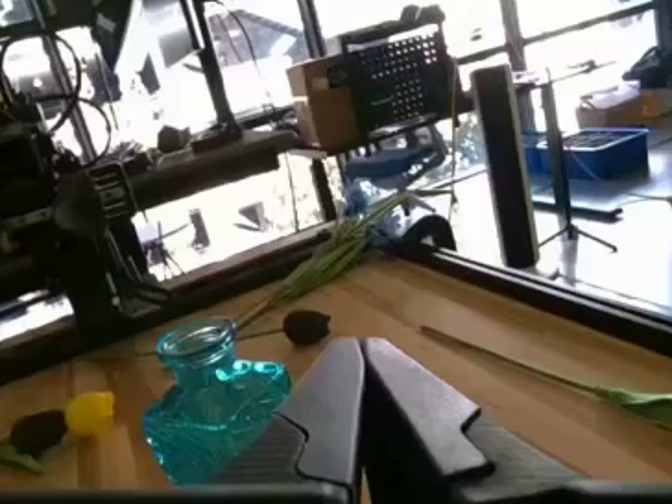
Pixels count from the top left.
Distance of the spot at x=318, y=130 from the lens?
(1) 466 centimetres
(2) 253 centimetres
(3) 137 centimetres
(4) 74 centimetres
2
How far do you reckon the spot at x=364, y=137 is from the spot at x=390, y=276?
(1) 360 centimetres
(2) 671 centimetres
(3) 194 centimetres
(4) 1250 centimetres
3
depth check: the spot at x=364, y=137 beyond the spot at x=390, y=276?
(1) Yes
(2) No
1
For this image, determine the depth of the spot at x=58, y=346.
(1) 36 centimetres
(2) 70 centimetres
2
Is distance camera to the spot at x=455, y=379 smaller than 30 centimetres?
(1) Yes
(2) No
2
